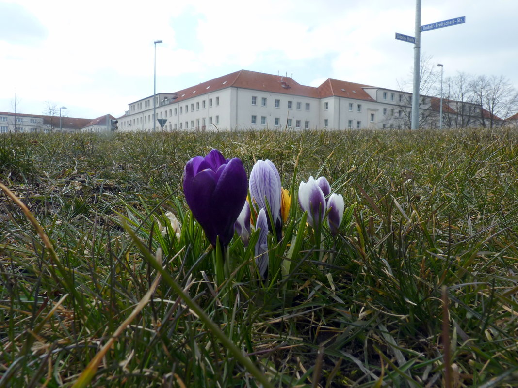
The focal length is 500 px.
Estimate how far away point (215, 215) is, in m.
0.268
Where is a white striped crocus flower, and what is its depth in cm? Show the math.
Location: (267, 191)
Endpoints: (259, 160), (280, 239)
Apparent span = √((280 - 259)² + (239 - 160)²) = 82 px
Real span ≈ 4.5 cm
Depth = focal length × real span / apparent span = 500 × 4.5 / 82 = 27.4 cm
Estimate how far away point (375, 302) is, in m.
0.274
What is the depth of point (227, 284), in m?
0.272
